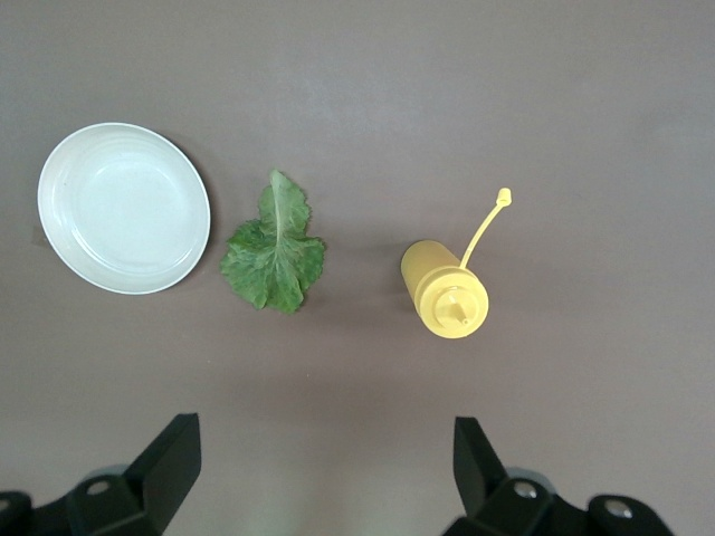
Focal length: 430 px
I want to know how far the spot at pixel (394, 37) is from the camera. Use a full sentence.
From the look of it, the spot at pixel (394, 37) is 47.7 cm from the camera.
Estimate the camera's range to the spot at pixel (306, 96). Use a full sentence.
The distance between the lens and the spot at pixel (306, 96) is 49.2 cm.
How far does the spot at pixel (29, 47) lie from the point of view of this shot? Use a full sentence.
From the lens, the spot at pixel (29, 47) is about 48.0 cm away.
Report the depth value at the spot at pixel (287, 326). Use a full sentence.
The estimated depth of the spot at pixel (287, 326) from the camera is 55.8 cm.
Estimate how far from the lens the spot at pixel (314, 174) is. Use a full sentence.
From where the picture was taken, the spot at pixel (314, 174) is about 51.3 cm away.
